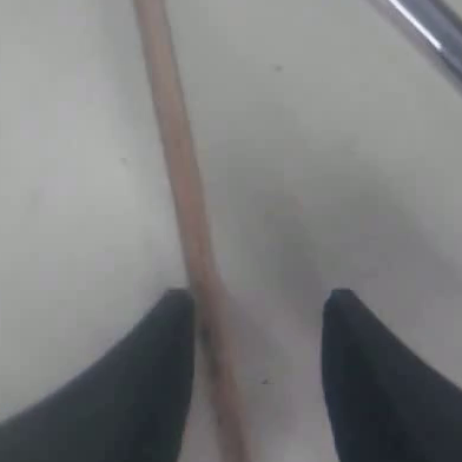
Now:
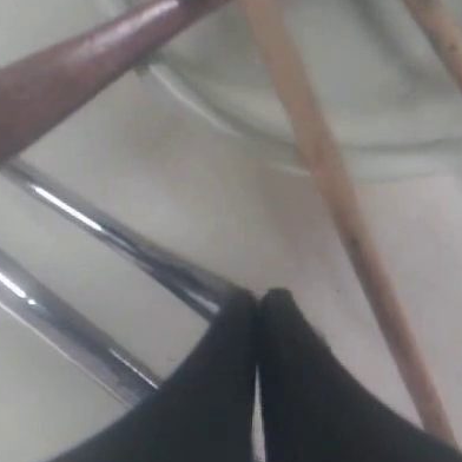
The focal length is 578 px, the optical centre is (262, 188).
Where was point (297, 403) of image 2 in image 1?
on the gripper
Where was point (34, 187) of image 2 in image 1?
out of view
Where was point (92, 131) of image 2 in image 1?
out of view
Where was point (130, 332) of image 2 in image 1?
out of view
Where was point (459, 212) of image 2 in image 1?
out of view
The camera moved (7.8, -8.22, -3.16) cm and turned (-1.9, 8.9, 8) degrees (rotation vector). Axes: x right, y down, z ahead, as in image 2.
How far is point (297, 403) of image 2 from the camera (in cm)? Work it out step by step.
Match in image 1: it moves with the camera, so can't triangulate
Depth ≈ 7.4 cm
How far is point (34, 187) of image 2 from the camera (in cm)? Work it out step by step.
Match in image 1: out of view, so can't triangulate
Depth ≈ 16.6 cm
